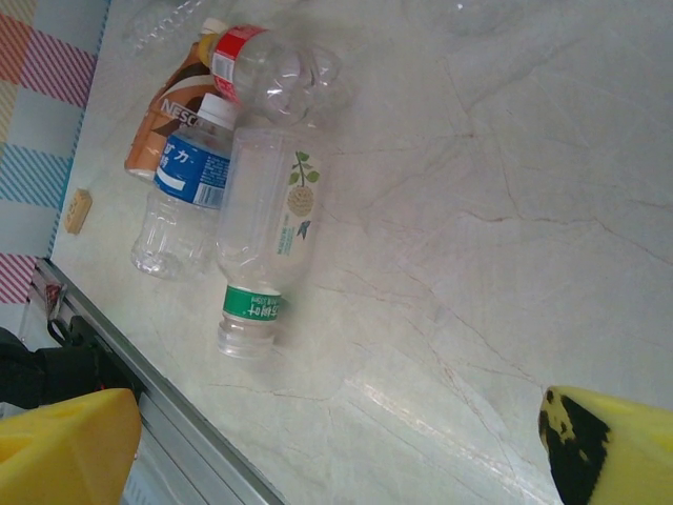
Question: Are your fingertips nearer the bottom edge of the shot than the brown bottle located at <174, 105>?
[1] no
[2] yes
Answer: 2

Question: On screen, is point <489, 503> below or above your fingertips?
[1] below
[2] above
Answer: 1

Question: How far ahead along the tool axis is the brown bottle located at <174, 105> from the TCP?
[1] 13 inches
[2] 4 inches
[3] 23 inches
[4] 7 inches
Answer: 1

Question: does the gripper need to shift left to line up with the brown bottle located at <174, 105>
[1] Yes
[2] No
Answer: 1

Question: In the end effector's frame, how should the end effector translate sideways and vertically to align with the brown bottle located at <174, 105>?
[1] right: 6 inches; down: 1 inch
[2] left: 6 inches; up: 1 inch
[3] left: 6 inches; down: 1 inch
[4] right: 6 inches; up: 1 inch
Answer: 2

